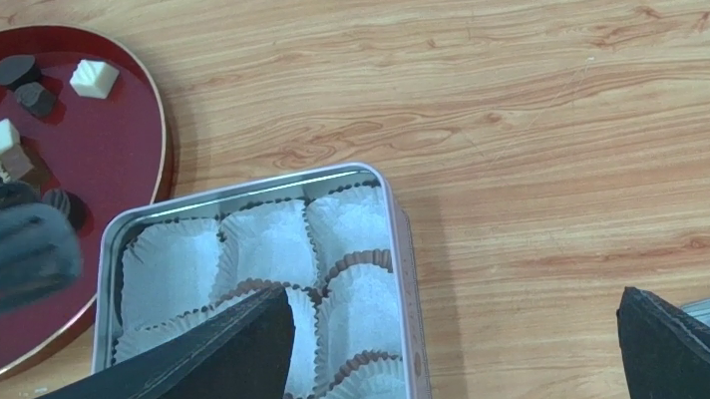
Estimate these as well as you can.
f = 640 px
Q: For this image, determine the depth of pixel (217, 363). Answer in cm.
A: 10.8
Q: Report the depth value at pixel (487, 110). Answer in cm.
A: 44.9
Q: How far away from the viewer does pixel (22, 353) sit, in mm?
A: 466
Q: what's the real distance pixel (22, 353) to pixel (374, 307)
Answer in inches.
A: 9.9
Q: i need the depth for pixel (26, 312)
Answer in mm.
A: 483
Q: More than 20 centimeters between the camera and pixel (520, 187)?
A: yes
